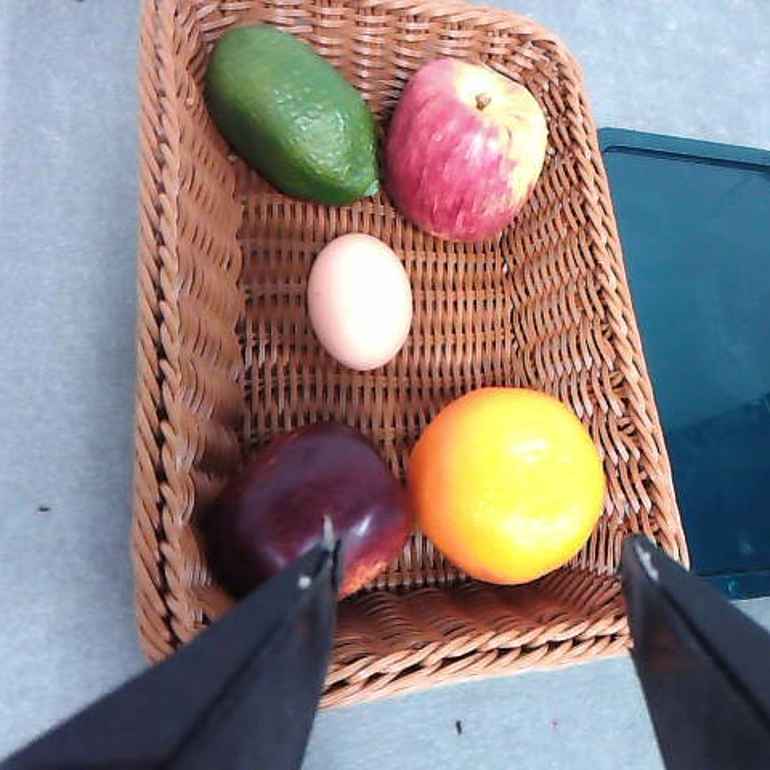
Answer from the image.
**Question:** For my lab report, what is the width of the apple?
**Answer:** 6.8 cm

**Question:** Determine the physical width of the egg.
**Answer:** 4.3 cm

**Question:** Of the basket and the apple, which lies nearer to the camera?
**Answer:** the basket

